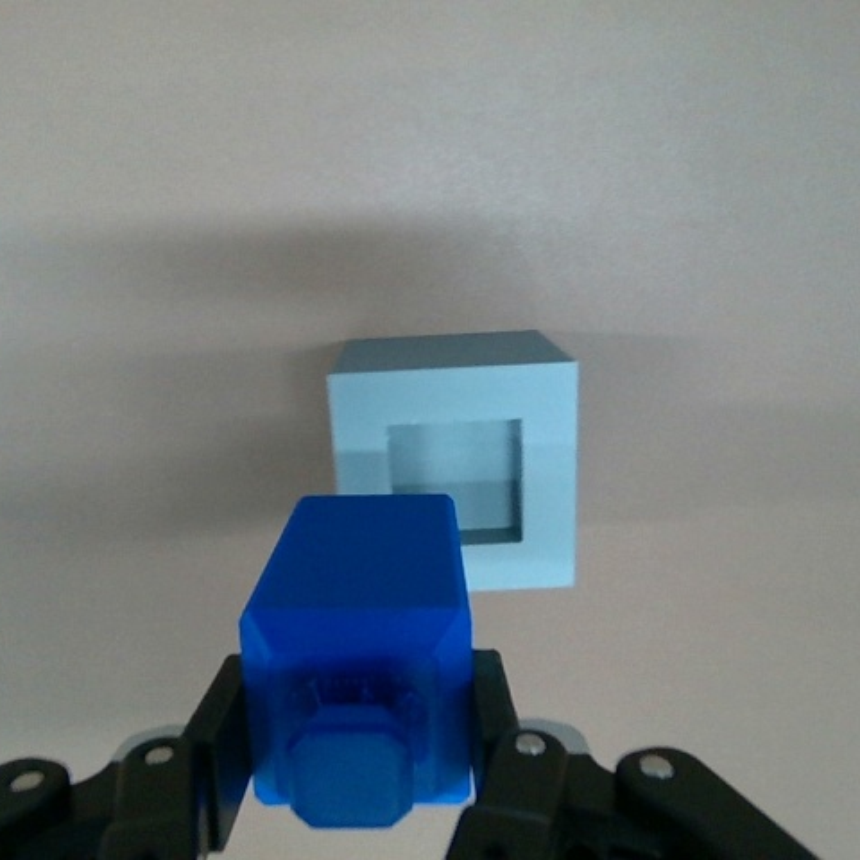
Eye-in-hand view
What does the bright-blue plastic block located at (357, 617) measure across in centimetres?
About 4.5 centimeters
Guess how far the bright-blue plastic block located at (357, 617) is from the lens. Measure in centimetres.
About 13.7 centimeters
